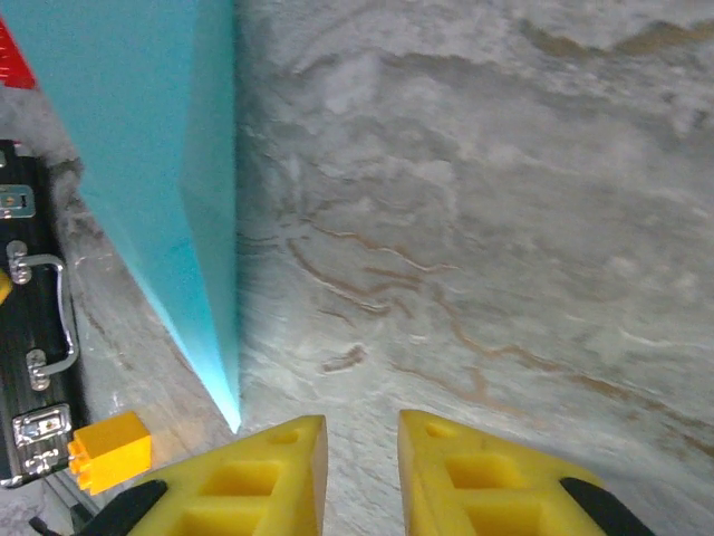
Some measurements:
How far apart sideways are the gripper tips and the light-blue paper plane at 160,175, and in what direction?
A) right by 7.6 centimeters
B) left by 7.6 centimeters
B)
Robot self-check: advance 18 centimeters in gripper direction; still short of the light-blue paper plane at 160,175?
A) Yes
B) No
B)
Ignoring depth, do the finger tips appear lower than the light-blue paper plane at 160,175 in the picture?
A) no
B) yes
B)
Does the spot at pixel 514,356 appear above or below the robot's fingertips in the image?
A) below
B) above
B)
